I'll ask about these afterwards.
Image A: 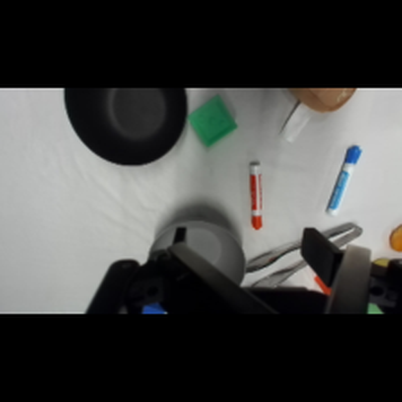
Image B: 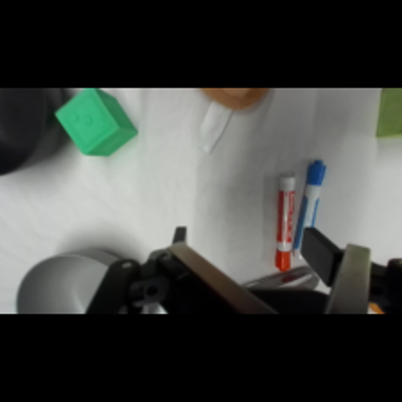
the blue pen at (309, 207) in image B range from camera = 27 cm
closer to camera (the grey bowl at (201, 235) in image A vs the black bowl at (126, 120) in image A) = the black bowl
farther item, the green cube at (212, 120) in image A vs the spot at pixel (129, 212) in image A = the spot at pixel (129, 212) in image A
